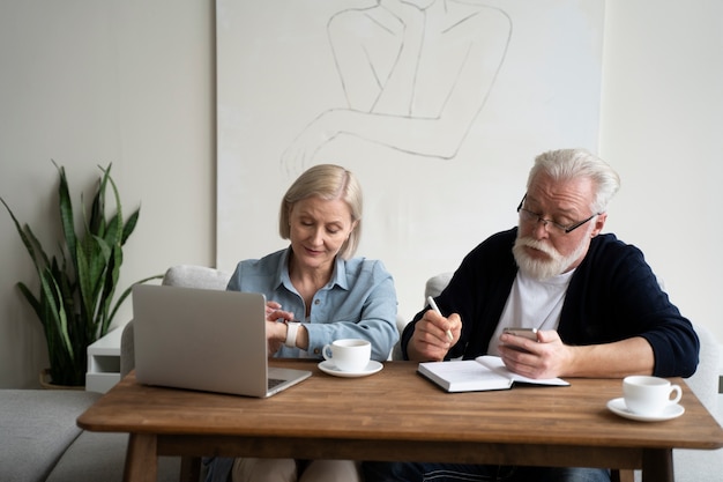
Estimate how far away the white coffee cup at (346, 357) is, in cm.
176.3
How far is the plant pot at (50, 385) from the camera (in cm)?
359.2
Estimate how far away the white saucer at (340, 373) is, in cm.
177.7
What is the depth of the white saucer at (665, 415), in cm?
148.3
